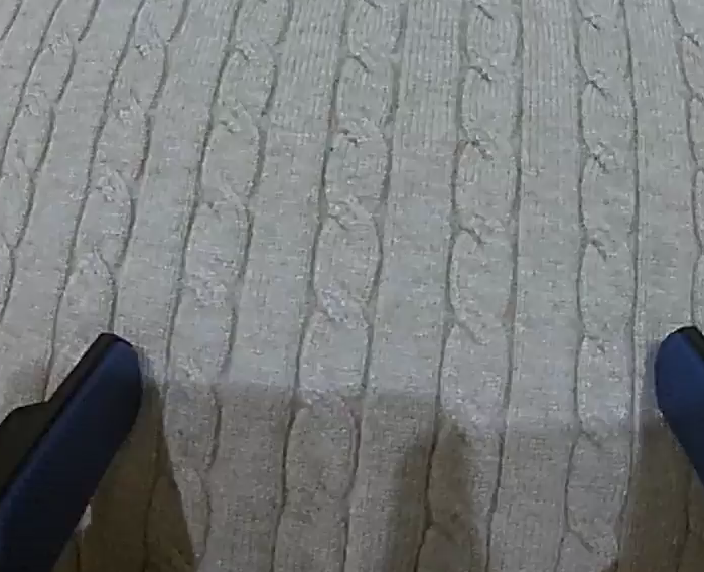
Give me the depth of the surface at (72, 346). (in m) 0.114m
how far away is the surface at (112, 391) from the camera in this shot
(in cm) 10.3cm
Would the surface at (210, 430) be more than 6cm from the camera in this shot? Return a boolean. true
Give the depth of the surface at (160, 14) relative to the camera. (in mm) 128mm
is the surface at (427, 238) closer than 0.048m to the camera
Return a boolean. false
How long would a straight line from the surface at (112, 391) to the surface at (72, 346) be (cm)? 1.8cm
